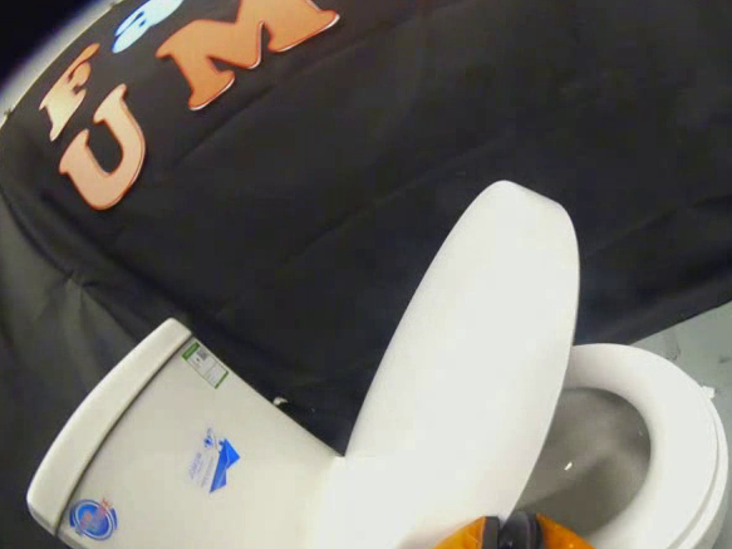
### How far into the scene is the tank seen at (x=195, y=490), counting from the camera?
0.365 m

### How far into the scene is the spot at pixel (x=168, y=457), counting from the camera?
0.375 m

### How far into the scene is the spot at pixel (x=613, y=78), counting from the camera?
0.749 m

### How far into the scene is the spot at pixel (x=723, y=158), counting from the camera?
0.742 m

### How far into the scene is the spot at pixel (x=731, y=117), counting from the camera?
0.691 m

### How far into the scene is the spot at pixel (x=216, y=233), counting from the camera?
1.046 m

